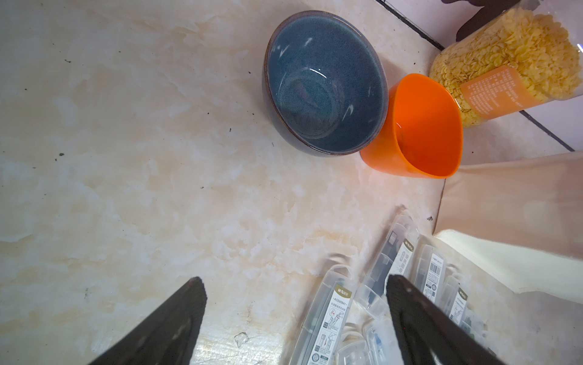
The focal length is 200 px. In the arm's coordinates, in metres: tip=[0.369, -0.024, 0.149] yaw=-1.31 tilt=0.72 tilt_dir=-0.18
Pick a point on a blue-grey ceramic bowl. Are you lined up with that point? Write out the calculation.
Blue-grey ceramic bowl: pixel (325, 85)
Where the gripper would land if lowered straight down: (249, 247)
Gap right in the picture ≈ 0.086 m
Gap up in the picture ≈ 0.185 m
Picture right, in the arm's axes = (cos(yaw), sin(yaw)) = (cos(-1.31), sin(-1.31)) = (0.258, -0.966)
Picture up, in the arm's axes = (-sin(yaw), cos(yaw)) = (0.966, 0.258)
Move = gap right × picture right + gap up × picture up = 0.086 × (0.258, -0.966) + 0.185 × (0.966, 0.258) = (0.201, -0.035) m
Target = tip + move = (0.369, -0.024) + (0.201, -0.035) = (0.570, -0.059) m
Distance to move = √(0.201² + (-0.035)²) = 0.204 m
Lined up (within 0.02 m)? 0.204 ≥ 0.02, so no
